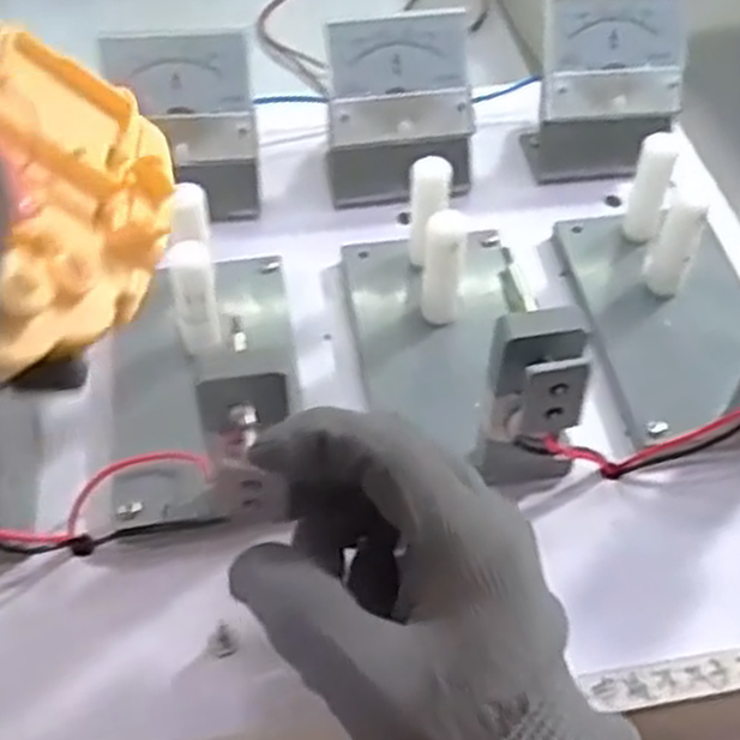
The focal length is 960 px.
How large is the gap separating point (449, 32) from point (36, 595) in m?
0.273

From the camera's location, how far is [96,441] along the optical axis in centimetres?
35.5

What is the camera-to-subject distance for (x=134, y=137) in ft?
0.906

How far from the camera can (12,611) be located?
0.314m

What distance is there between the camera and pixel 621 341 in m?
0.398

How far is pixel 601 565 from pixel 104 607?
0.539 feet

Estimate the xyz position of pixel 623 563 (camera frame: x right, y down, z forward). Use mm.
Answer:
(86, 65, 329)

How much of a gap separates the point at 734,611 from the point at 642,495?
0.048m

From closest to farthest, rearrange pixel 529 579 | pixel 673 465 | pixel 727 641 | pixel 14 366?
1. pixel 14 366
2. pixel 529 579
3. pixel 727 641
4. pixel 673 465

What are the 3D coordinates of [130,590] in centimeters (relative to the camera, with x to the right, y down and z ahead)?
(-7.8, 7.2, 32.1)

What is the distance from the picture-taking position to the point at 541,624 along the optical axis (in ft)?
0.828

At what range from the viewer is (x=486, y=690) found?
240 millimetres

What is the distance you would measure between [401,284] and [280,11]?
0.319m

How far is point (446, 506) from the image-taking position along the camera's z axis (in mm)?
246

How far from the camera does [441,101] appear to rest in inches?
16.30

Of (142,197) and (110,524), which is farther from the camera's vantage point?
(110,524)

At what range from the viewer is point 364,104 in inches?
16.12

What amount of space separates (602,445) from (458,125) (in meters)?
0.155

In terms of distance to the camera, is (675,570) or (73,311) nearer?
(73,311)

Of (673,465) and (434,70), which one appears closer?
(673,465)

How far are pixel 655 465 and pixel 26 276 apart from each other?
0.764 feet

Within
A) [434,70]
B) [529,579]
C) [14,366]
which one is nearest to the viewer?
[14,366]

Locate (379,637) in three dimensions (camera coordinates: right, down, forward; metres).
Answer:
(0.002, 0.064, 0.237)
